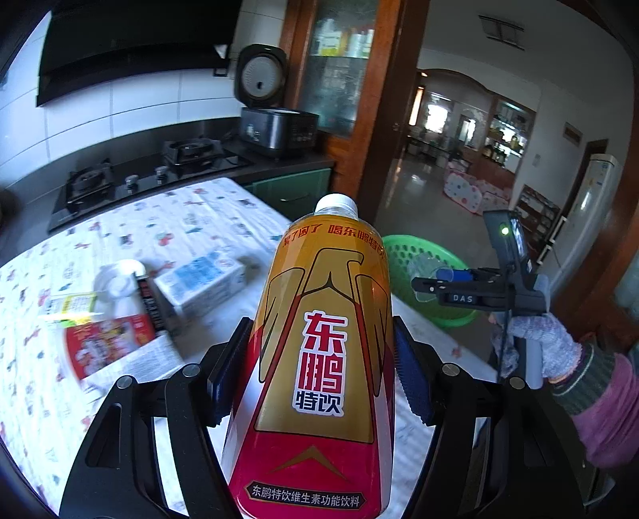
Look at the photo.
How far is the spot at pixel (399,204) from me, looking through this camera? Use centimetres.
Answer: 275.8
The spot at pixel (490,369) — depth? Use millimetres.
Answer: 274
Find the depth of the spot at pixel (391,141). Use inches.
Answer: 41.1
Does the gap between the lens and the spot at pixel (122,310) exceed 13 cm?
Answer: Yep
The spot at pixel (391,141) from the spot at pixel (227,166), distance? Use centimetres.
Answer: 75.5
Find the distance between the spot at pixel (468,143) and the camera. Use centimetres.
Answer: 380.2
